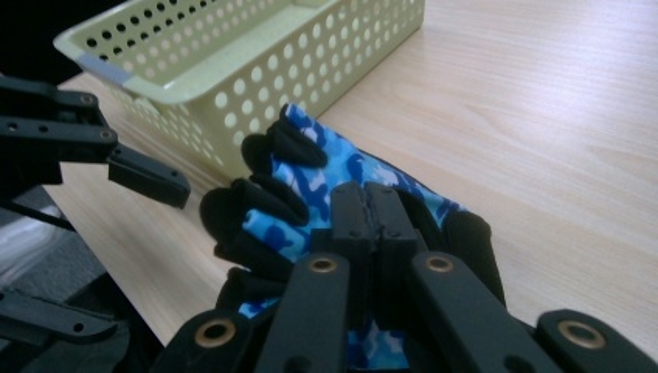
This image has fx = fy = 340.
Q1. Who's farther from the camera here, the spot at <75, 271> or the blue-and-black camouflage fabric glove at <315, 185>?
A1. spot at <75, 271>

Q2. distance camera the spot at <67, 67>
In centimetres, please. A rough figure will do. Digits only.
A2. 82

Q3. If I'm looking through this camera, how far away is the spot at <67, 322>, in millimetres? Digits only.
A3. 124

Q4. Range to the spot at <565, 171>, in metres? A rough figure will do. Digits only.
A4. 0.21

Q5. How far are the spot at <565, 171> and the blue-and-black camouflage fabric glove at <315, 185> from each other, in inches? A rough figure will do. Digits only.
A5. 7

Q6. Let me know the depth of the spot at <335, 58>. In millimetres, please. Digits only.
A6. 269

